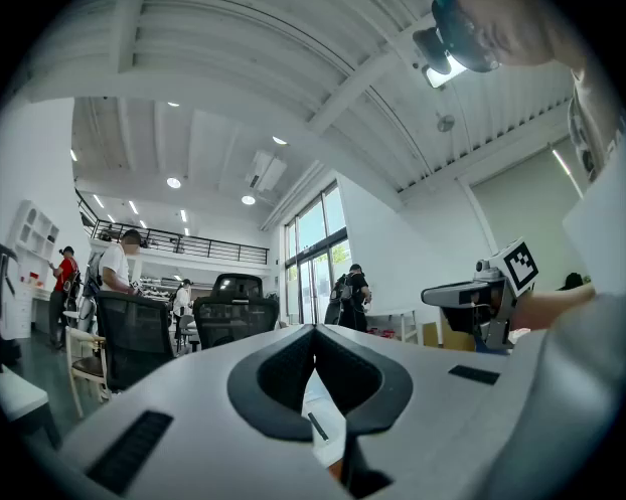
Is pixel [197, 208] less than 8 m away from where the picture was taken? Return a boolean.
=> true
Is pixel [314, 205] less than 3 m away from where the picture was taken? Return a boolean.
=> false
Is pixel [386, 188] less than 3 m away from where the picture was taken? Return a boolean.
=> true
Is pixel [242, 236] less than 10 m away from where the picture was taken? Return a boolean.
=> true
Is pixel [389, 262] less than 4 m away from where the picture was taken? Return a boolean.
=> true
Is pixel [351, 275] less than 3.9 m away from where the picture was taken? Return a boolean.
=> true
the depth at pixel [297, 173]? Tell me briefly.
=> Approximately 4.58 m.
